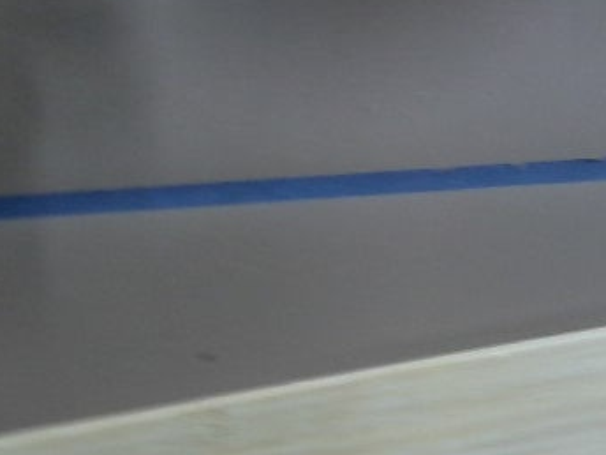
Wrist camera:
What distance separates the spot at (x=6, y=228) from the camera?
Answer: The camera is 13.3 in from the spot at (x=6, y=228).
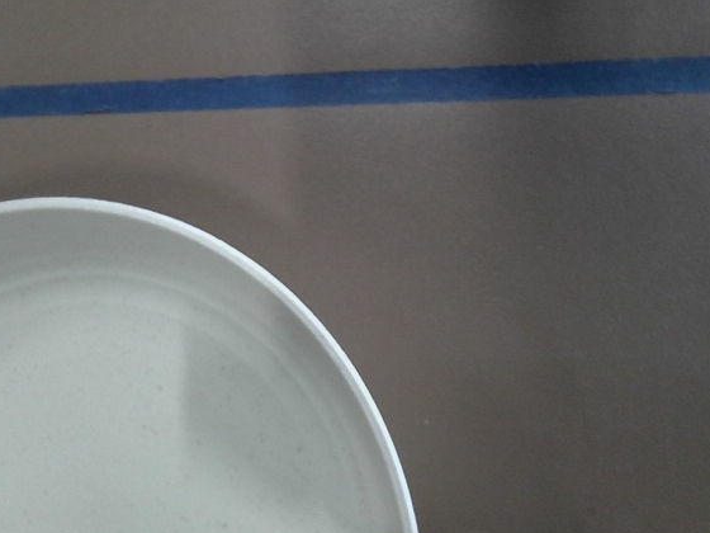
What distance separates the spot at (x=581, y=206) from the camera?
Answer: The camera is 6.5 in from the spot at (x=581, y=206).
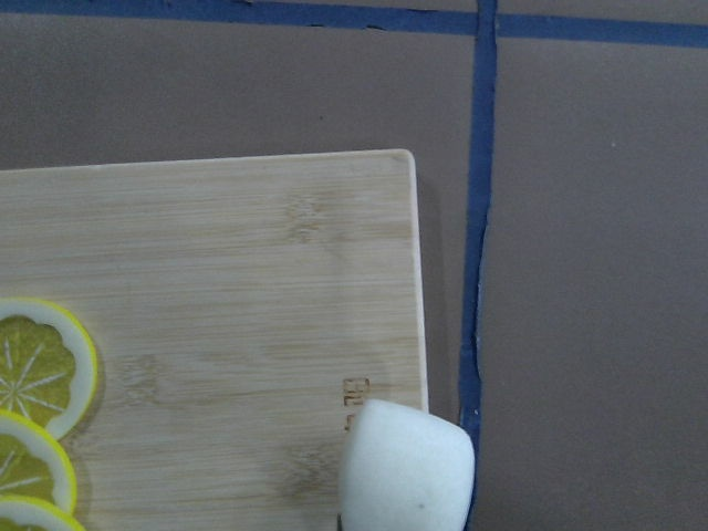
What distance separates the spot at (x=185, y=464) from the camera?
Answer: The camera is 7.5 in from the spot at (x=185, y=464).
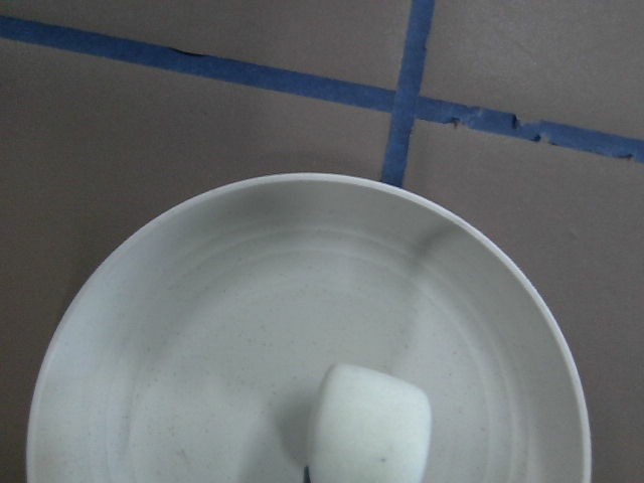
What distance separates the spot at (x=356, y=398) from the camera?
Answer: The camera is 6.0 in from the spot at (x=356, y=398).
